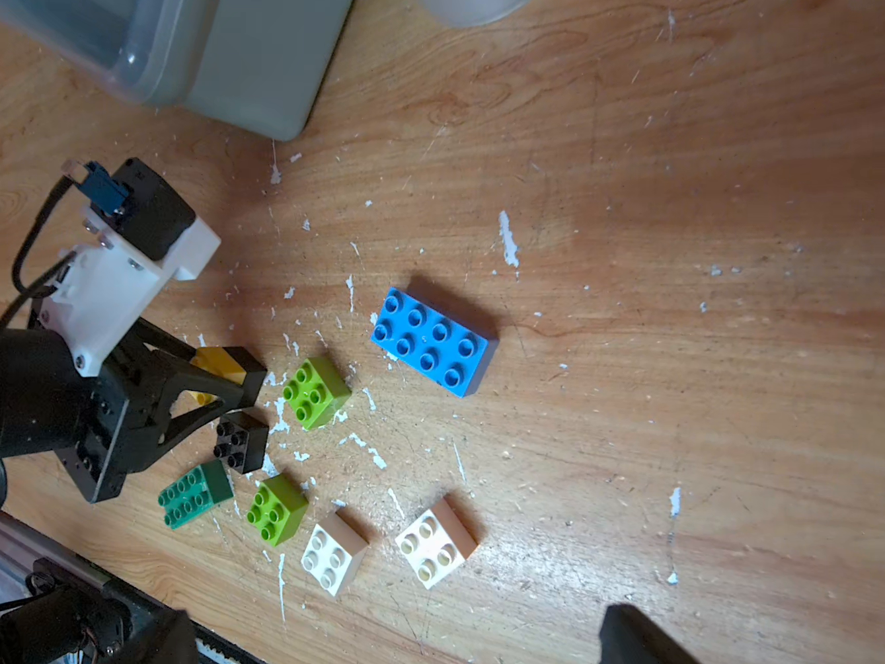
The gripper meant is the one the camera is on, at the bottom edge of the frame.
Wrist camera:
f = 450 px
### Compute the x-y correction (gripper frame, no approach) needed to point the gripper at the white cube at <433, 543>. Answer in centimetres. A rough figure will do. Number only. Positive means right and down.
(+2, +10)

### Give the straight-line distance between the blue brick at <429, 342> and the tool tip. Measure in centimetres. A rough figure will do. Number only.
16

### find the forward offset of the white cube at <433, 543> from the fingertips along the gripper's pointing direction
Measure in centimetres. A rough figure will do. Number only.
12

